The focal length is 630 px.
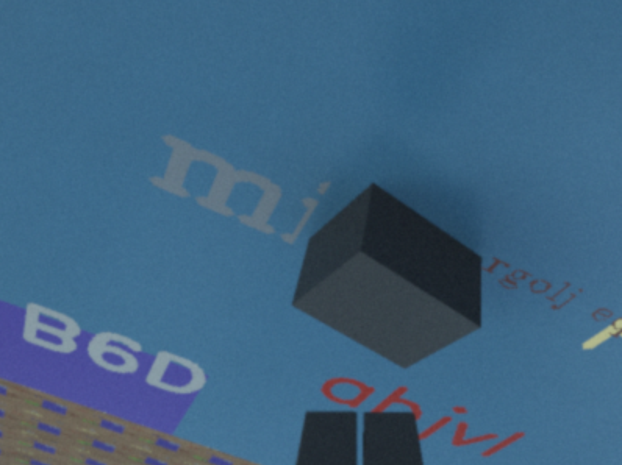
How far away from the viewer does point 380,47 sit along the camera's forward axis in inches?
4.69

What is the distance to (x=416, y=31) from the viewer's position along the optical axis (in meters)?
0.115

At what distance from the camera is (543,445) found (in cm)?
21.3

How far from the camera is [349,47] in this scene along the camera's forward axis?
0.120 meters

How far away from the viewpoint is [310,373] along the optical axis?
20.7 cm

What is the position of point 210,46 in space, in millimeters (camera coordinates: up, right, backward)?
(36, -20, -126)

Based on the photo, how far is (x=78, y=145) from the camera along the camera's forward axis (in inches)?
6.01

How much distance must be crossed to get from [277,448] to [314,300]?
0.132 metres

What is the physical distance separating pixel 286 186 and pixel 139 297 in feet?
0.231

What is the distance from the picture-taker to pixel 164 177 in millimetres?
155

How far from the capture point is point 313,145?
13.9cm

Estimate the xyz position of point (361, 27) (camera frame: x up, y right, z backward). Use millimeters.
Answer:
(38, 9, -117)
